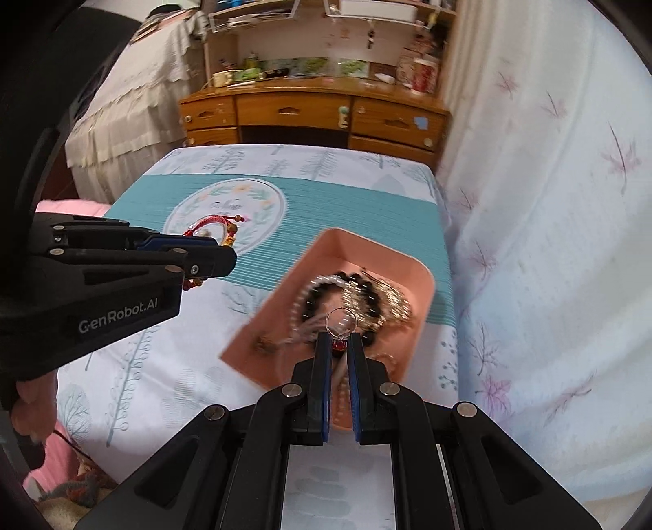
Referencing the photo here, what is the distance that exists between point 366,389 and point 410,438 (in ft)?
0.091

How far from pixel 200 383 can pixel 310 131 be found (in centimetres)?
95.7

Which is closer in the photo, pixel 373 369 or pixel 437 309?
pixel 373 369

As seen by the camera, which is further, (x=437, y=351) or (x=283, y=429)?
(x=437, y=351)

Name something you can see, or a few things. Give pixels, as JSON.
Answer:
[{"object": "red charm", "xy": [339, 345]}]

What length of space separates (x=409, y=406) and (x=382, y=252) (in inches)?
8.09

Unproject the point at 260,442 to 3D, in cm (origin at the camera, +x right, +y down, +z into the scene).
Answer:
(-2.0, 4.3, 5.4)

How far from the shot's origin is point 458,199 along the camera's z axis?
61.8cm

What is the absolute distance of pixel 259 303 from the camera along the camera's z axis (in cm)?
25.9

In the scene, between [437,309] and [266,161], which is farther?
[266,161]

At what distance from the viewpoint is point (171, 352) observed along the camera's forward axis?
21.4cm

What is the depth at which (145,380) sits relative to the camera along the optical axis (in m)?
0.190

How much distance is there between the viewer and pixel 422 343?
240 mm

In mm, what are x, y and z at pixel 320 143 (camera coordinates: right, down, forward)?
(-67, -550, 900)

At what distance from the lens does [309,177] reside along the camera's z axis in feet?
1.354

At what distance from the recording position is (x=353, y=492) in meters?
0.153

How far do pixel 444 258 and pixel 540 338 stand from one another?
177 mm

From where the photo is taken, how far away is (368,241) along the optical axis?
10.21 inches
